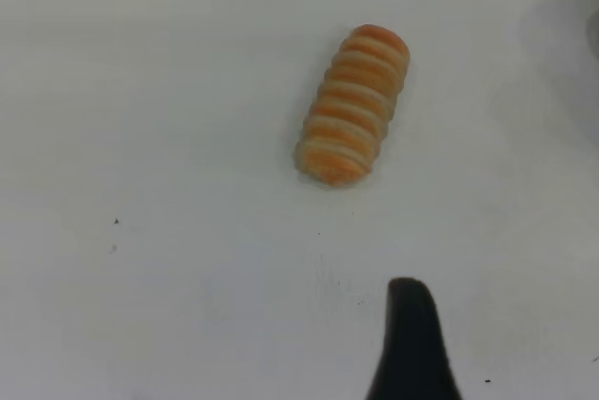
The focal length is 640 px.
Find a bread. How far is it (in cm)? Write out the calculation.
Pixel: (353, 106)
Edge pixels: (322, 183), (388, 29)
Span in pixels = √((388 − 322)² + (183 − 29)²) = 168 px
Physical span ≈ 14.3 cm
Depth = focal length × physical span / span in pixels = 640 × 14.3 / 168 = 54.5 cm
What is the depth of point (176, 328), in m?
0.47
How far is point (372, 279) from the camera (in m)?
0.49
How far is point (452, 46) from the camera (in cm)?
58.5
